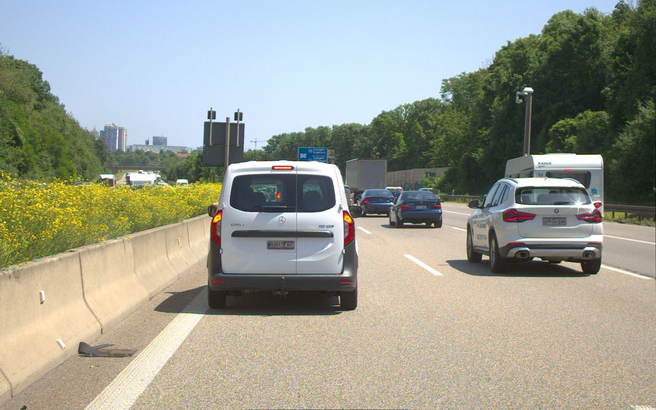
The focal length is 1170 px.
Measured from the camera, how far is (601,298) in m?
16.0

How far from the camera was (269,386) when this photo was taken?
8763 mm

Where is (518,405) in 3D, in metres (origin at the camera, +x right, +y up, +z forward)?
(1.33, -1.40, 8.10)

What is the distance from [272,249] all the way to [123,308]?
5.83 feet

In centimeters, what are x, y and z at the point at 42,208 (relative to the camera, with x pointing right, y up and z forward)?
(-250, -6, 1034)

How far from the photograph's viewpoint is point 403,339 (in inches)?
453

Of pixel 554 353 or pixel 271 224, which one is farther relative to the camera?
pixel 271 224

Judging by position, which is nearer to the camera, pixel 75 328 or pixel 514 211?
pixel 75 328

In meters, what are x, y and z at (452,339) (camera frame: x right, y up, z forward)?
(1.25, -1.36, 11.55)

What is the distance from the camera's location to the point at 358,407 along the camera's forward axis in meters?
8.02

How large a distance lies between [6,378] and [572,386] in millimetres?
4184

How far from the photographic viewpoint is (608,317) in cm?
1358

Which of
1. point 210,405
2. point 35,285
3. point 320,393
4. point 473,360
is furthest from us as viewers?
point 473,360

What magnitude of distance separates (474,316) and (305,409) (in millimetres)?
6014

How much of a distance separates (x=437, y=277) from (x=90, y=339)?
9661 mm

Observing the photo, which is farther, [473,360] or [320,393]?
[473,360]

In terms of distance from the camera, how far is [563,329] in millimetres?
12481

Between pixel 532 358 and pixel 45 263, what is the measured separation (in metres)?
4.28

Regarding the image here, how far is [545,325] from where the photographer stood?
12880mm

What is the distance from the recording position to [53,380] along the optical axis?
8.95 meters

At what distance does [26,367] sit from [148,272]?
6.84 meters

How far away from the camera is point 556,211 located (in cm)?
1927

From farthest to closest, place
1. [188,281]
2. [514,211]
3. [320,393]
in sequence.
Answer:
[514,211], [188,281], [320,393]
